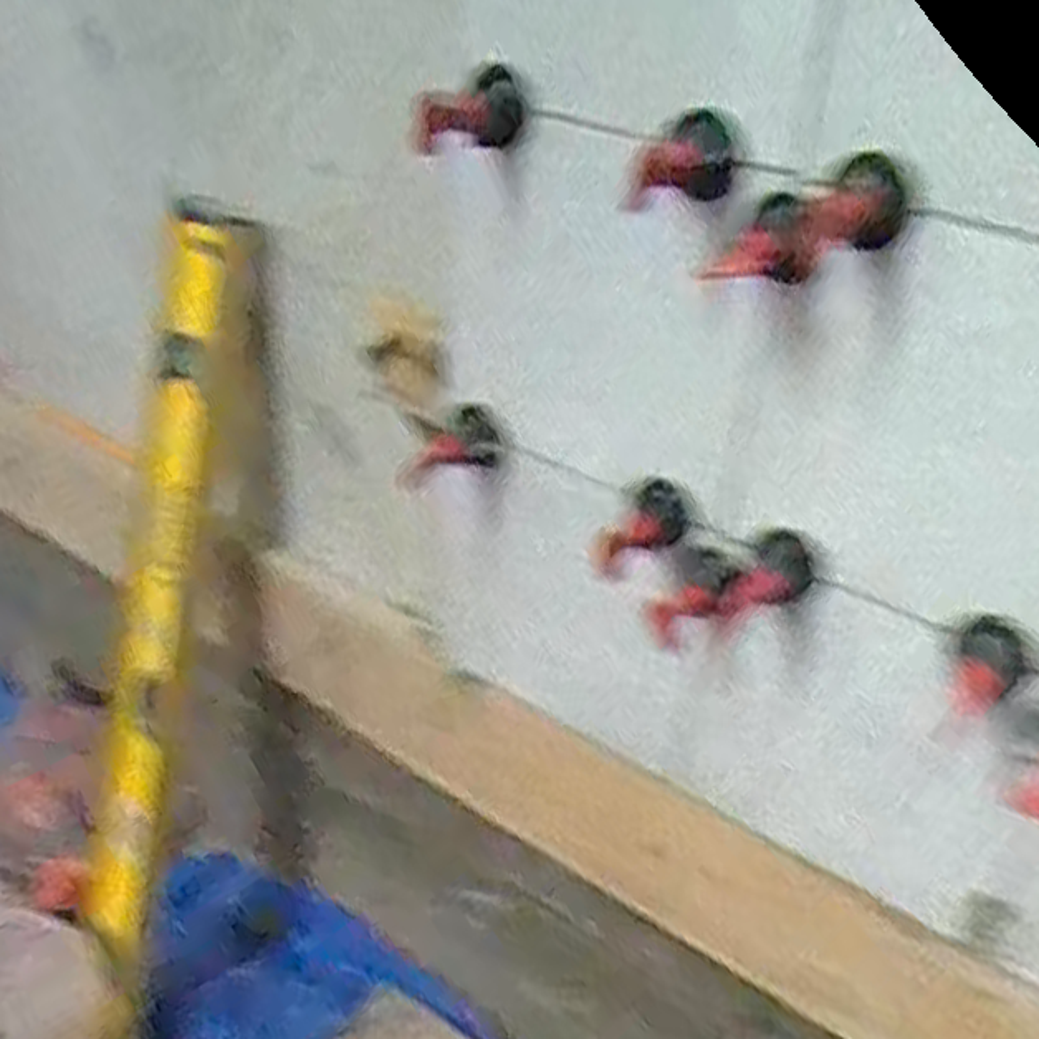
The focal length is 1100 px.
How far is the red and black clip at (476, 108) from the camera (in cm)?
42.4
